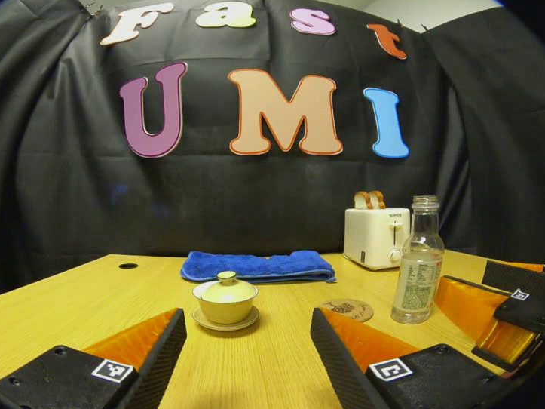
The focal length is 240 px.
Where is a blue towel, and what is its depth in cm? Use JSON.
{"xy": [303, 266], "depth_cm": 46.7}
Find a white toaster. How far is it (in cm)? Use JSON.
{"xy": [377, 226], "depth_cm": 47.4}
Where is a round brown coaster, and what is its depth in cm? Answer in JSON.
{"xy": [350, 307], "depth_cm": 31.0}
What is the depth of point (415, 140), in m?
0.653
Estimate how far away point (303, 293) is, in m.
0.399
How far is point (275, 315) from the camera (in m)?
0.315
